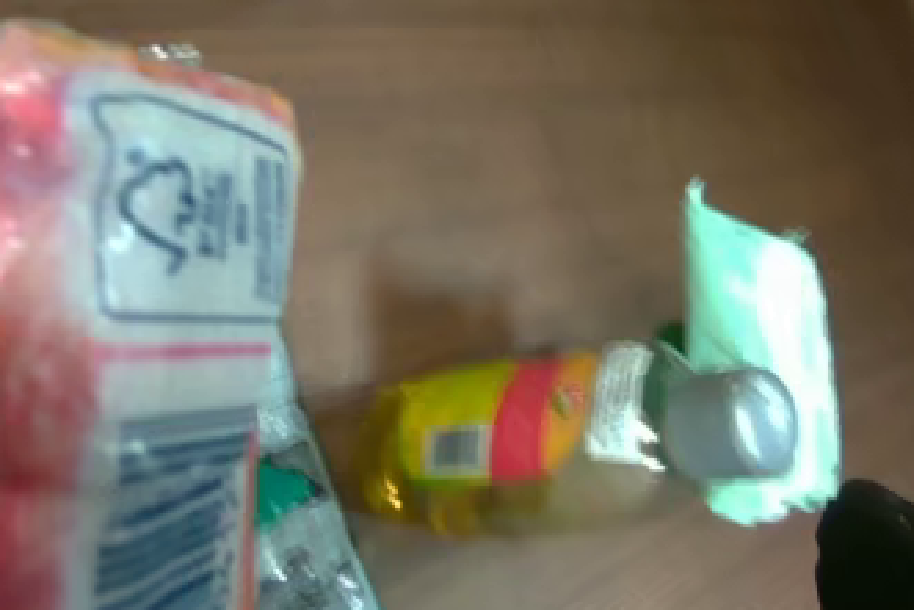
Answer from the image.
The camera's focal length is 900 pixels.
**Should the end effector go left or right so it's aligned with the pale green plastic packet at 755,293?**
right

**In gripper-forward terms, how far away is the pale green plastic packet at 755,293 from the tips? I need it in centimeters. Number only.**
22.7

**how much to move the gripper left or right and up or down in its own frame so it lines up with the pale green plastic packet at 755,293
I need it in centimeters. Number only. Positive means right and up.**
(15.3, -10.6)

